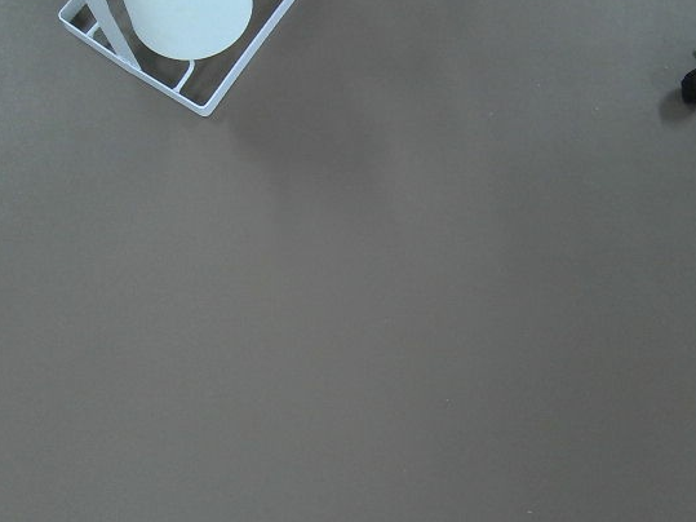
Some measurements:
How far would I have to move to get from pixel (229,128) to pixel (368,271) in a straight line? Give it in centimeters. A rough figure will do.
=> It's about 15 cm.
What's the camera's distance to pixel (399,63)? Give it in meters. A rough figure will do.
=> It's about 0.47 m away.
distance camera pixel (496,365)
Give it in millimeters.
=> Its depth is about 424 mm.
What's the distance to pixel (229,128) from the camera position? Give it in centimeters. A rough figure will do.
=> About 45 cm.
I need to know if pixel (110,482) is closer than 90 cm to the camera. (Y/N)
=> Y
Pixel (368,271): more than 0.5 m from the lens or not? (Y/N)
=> N
